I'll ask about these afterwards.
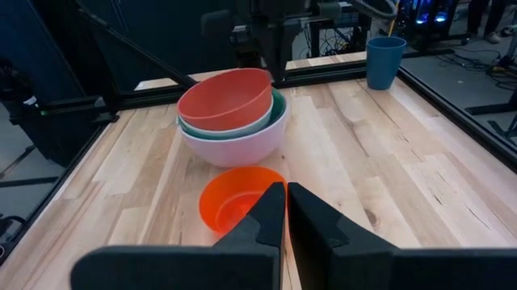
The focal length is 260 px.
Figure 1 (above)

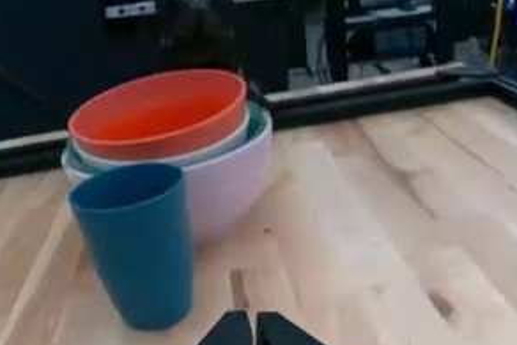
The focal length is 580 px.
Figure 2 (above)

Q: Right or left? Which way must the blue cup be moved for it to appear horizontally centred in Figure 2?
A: right
